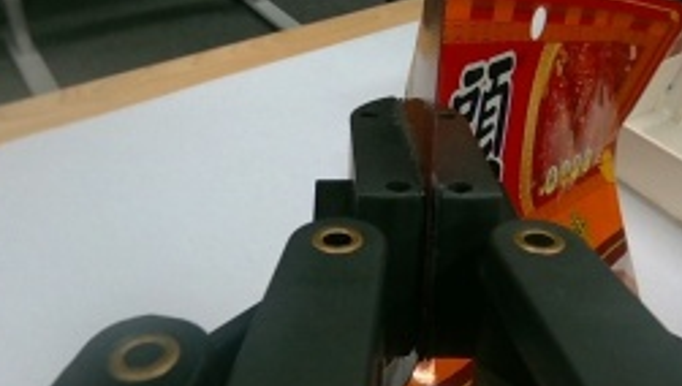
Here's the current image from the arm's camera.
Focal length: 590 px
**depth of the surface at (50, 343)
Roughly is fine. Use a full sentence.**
The photo places the surface at (50, 343) at a depth of 31 cm.

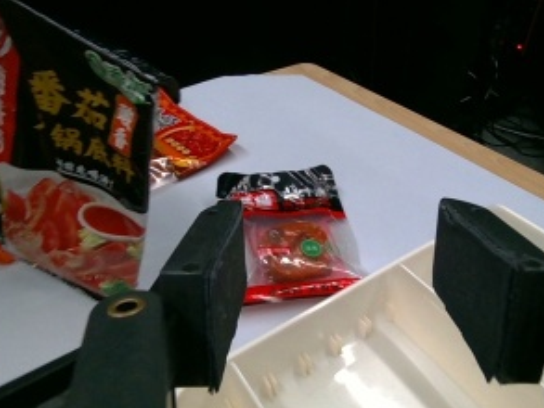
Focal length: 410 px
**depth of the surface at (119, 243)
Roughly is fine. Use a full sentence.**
The photo places the surface at (119, 243) at a depth of 27 cm.

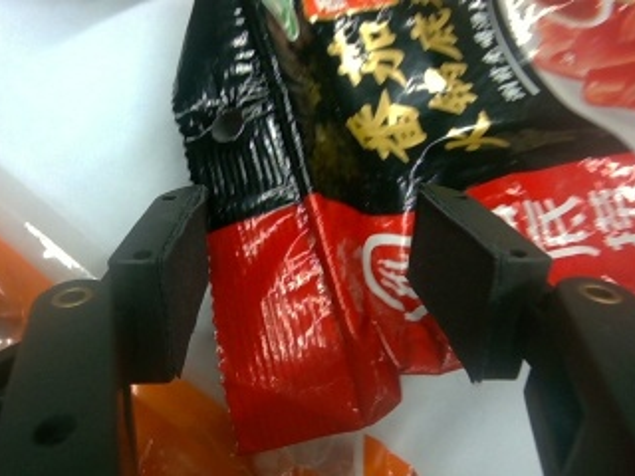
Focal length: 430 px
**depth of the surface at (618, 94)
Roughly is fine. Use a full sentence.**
The photo places the surface at (618, 94) at a depth of 14 cm.

